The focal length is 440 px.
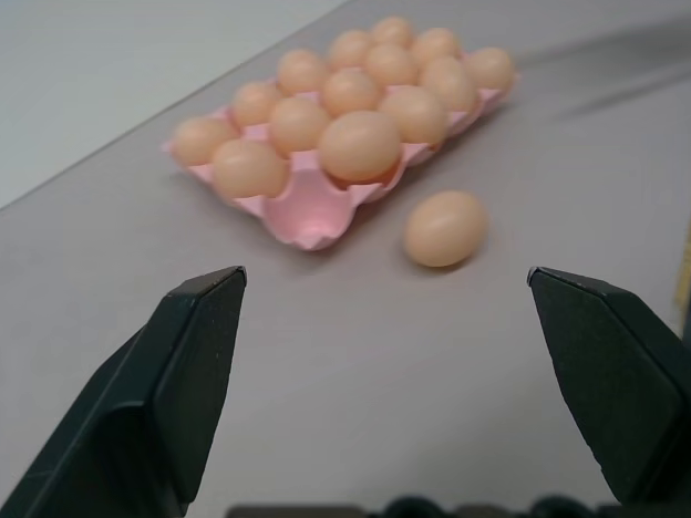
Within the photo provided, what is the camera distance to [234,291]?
0.094m

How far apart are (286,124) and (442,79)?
10.4cm

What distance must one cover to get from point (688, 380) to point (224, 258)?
0.218 m

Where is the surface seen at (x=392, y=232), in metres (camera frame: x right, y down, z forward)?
(0.027, -0.015, 0.249)

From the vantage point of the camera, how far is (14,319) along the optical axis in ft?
0.735

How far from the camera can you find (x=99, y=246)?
256 mm

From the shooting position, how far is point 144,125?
1.116 feet

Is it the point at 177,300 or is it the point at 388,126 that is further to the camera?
the point at 388,126

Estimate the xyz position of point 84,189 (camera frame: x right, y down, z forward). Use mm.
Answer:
(-176, -47, 291)

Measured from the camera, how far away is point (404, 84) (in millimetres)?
292

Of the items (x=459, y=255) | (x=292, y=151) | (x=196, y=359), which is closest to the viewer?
(x=196, y=359)

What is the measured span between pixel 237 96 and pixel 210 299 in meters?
0.229

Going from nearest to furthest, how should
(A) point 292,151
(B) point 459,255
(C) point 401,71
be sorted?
(B) point 459,255 → (A) point 292,151 → (C) point 401,71

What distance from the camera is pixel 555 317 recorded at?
93 millimetres

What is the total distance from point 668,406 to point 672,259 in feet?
0.697

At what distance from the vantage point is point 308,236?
243 mm

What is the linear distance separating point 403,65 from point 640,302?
0.257 metres

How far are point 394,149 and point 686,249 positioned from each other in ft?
0.548

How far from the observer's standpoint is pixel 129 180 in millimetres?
295

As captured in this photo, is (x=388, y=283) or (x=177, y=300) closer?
(x=177, y=300)

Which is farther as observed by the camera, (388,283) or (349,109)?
(349,109)

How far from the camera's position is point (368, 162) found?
0.234 meters

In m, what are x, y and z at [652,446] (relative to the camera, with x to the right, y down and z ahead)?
(0.046, 0.028, 0.064)
